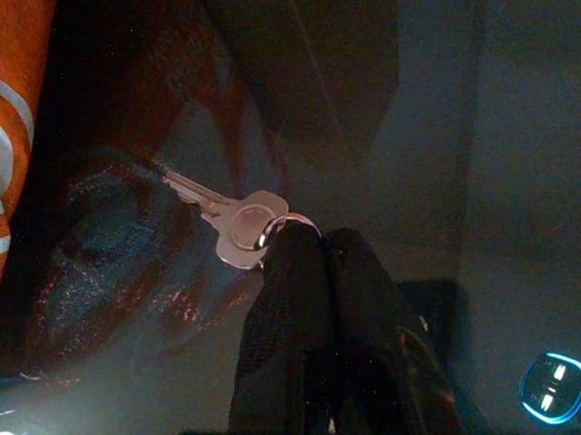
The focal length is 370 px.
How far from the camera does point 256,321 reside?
6.7 centimetres

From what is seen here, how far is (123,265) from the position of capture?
0.540ft

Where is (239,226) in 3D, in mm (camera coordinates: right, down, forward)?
(-15, 2, 108)

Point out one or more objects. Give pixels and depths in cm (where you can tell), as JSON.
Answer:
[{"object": "silver key", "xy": [238, 225], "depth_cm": 10.9}, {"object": "dark glass tabletop", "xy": [435, 136]}, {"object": "orange bag", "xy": [17, 108], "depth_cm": 15.1}]

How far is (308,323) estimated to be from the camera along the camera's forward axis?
0.062 m

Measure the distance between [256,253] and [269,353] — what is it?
0.151 feet

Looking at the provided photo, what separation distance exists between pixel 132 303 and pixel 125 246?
0.083ft

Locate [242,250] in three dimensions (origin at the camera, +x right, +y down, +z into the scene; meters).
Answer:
(-0.013, 0.008, 0.105)

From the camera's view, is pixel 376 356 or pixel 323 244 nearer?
pixel 376 356

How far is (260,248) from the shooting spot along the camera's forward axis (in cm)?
10.4

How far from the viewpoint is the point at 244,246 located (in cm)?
10.5

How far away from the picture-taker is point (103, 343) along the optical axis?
0.162m

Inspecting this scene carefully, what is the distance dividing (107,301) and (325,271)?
12.7 cm

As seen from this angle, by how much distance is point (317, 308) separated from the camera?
2.57 inches

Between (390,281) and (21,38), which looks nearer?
(390,281)

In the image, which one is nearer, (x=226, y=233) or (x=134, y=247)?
(x=226, y=233)

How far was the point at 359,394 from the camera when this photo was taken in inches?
2.41

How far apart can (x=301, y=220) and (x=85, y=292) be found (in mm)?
118
